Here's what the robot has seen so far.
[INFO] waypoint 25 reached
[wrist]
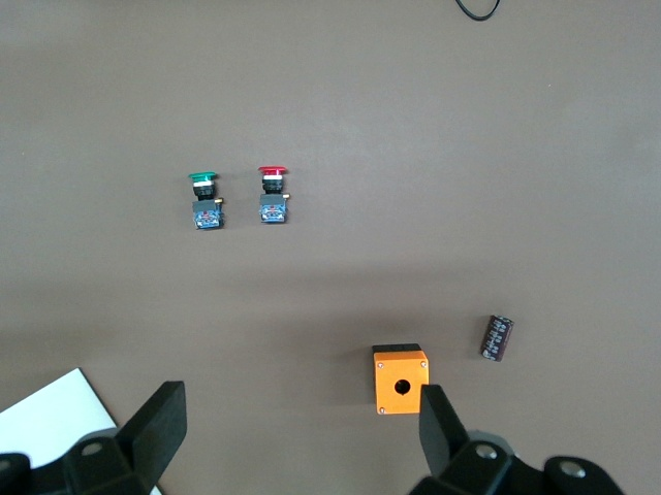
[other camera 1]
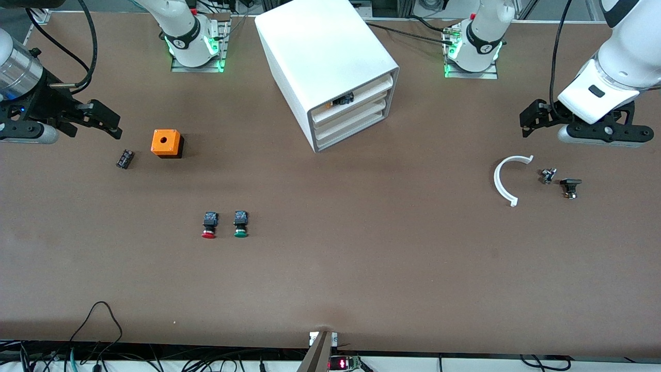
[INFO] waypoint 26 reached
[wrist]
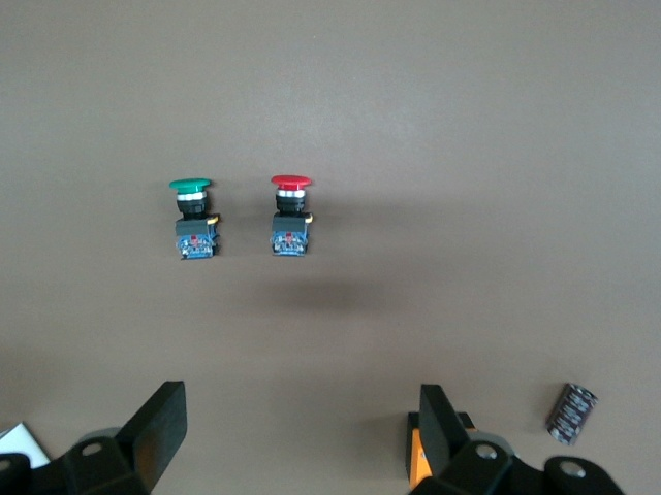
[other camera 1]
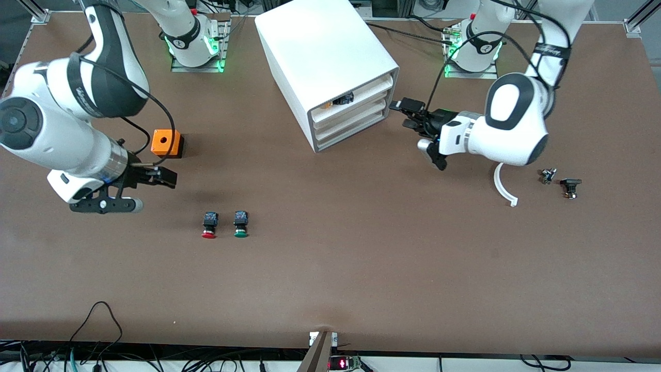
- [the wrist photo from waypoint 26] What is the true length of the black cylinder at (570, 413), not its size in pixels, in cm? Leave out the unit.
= 6.6
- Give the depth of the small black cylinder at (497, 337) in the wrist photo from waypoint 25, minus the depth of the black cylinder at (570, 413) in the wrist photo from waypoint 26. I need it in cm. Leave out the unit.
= 13.4
